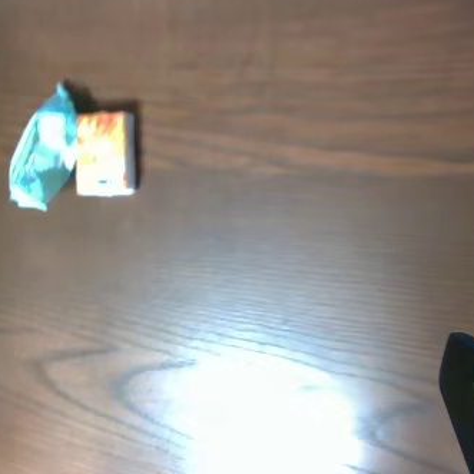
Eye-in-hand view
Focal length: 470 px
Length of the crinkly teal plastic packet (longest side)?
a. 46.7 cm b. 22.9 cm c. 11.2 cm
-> c
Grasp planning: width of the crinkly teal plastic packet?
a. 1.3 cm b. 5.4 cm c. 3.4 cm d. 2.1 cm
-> b
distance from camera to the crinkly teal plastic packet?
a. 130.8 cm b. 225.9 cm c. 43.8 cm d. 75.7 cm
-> c
